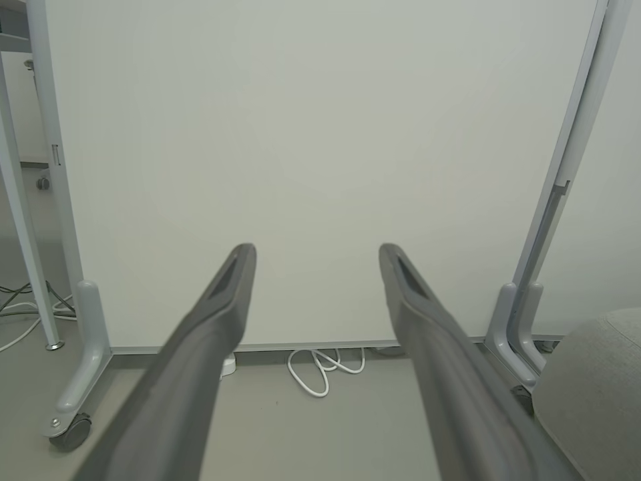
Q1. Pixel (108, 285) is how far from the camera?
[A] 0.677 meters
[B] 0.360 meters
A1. A

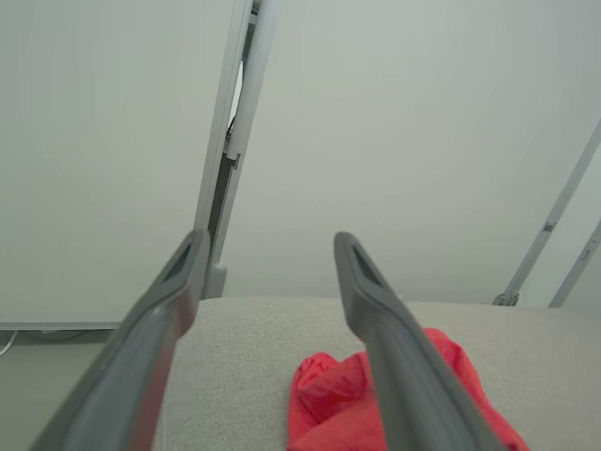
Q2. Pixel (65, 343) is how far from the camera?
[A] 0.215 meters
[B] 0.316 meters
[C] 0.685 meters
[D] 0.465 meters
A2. C

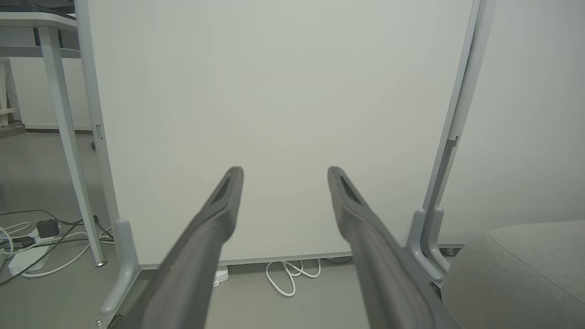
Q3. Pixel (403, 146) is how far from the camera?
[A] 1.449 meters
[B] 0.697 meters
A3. B

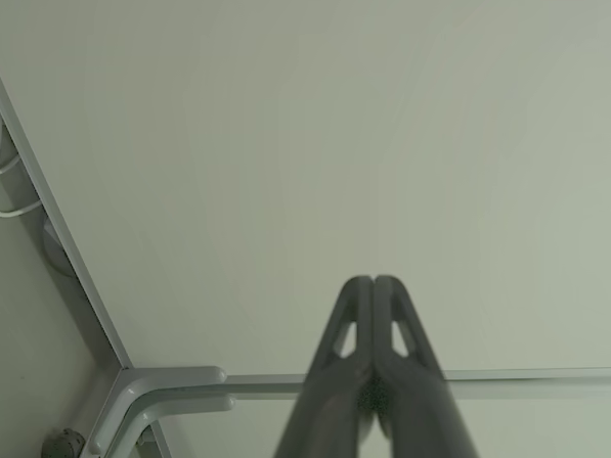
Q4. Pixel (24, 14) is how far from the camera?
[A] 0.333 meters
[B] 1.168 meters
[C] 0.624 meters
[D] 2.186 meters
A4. C

